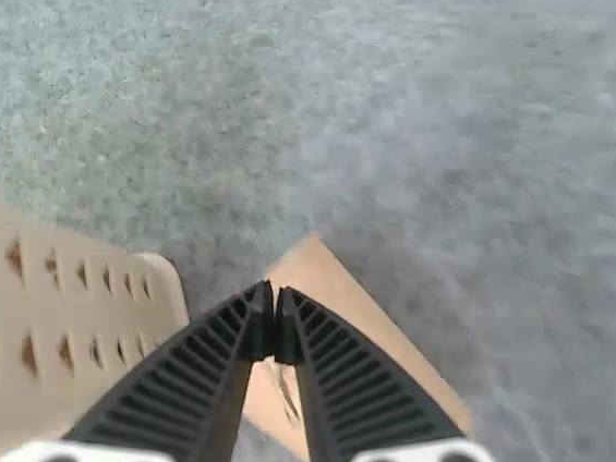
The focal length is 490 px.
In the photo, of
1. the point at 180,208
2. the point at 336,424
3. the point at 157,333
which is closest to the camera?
the point at 336,424

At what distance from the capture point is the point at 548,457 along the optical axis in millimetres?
201

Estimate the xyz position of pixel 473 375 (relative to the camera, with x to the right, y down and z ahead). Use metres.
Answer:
(0.071, 0.062, 0.213)

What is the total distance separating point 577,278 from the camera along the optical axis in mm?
215

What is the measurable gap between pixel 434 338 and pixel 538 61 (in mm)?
145

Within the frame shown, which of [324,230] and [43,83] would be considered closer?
[324,230]

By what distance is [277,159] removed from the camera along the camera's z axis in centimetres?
25.4

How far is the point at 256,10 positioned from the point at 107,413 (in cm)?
25.1

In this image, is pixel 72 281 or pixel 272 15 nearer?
pixel 72 281

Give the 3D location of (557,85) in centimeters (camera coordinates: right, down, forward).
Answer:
(12.1, -7.0, 23.7)

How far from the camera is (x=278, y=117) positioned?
26.0cm

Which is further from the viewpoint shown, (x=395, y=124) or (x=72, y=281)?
(x=395, y=124)

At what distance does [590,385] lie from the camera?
20.4 cm

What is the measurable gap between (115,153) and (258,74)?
9.0 centimetres

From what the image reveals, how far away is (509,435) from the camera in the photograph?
0.205m

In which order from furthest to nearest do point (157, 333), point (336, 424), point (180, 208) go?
point (180, 208), point (157, 333), point (336, 424)

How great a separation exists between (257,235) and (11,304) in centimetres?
12.4

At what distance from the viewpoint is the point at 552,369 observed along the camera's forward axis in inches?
8.18

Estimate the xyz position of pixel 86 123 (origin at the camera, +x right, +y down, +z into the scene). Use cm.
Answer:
(-12.6, -6.1, 28.1)

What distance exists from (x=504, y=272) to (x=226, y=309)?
0.150 metres

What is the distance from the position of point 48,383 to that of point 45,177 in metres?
0.173

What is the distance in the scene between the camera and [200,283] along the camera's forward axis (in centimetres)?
24.4

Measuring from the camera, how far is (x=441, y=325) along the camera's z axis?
8.67 inches
